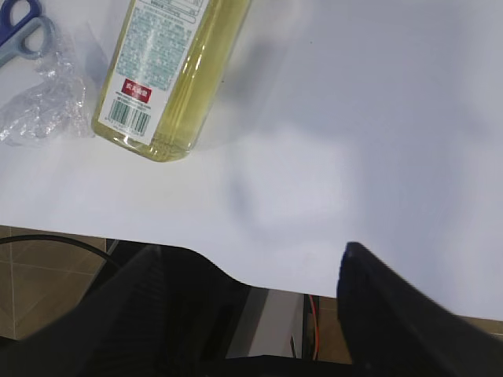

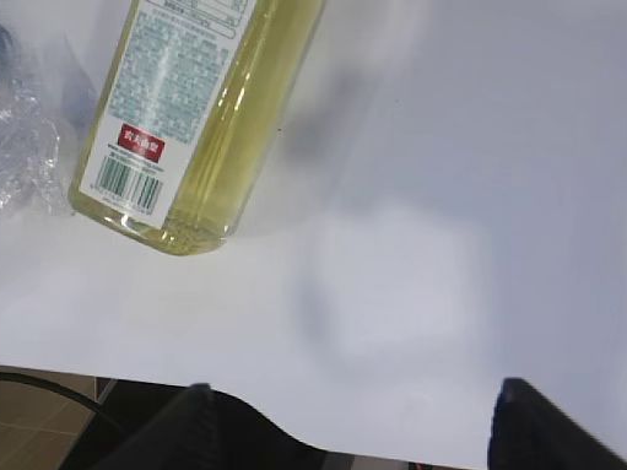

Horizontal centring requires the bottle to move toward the right.
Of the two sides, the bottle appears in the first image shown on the left.
